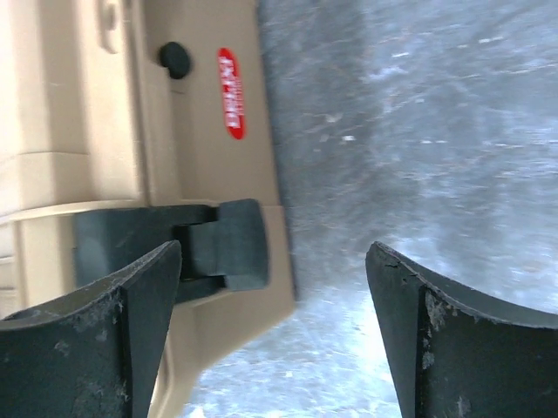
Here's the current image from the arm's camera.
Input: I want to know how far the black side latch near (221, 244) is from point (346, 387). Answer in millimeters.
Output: About 206 millimeters.
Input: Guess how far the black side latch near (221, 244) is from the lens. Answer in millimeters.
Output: Its depth is about 181 millimeters.
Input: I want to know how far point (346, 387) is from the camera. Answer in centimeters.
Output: Around 30.2 centimeters.
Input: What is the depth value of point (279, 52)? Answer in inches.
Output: Point (279, 52) sits about 13.2 inches away.
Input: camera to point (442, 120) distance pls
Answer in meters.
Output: I'd estimate 0.254 meters.
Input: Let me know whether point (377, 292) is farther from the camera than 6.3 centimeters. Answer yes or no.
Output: Yes.
